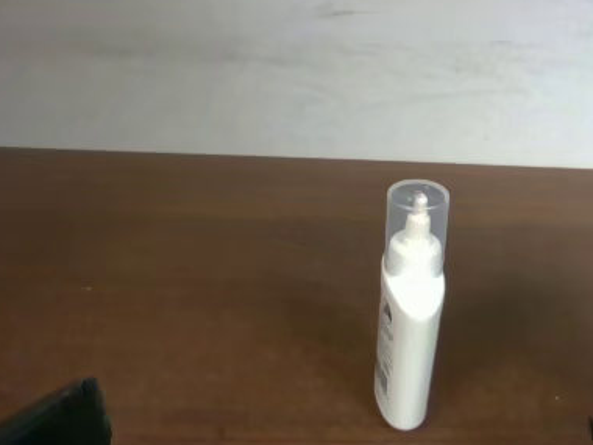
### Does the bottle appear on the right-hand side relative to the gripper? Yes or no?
yes

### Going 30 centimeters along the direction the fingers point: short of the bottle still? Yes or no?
no

